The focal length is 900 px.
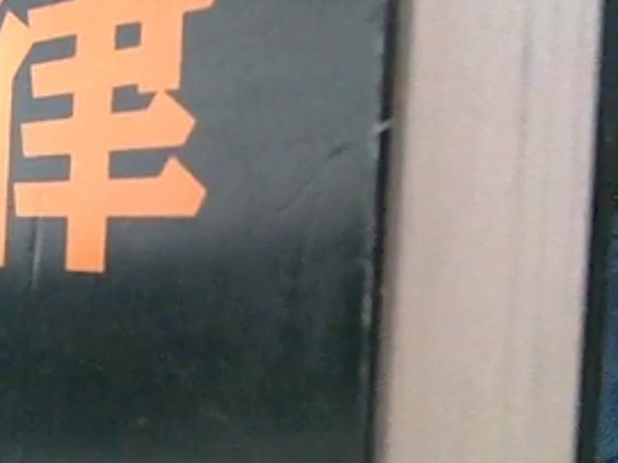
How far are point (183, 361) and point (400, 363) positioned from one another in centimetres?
1.5

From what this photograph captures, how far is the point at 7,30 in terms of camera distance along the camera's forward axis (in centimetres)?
6.9

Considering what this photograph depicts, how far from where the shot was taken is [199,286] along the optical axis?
58mm

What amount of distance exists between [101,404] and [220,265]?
1.5 cm

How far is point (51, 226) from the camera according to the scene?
0.07 metres

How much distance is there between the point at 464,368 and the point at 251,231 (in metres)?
0.01

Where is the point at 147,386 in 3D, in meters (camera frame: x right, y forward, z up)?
(-0.011, 0.061, -0.011)

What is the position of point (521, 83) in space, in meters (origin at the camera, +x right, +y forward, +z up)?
(0.012, 0.054, 0.009)

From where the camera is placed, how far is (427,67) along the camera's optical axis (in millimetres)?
53

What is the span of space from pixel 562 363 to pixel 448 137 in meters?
0.01

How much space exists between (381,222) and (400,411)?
0.01m

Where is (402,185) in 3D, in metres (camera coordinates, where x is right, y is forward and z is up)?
(0.005, 0.052, 0.003)

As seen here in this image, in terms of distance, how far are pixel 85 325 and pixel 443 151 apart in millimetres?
28

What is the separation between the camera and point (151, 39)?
0.06m

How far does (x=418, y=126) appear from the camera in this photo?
52 millimetres

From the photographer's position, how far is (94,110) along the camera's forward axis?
0.209ft

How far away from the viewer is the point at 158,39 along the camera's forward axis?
0.06m

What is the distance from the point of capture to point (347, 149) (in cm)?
5.3
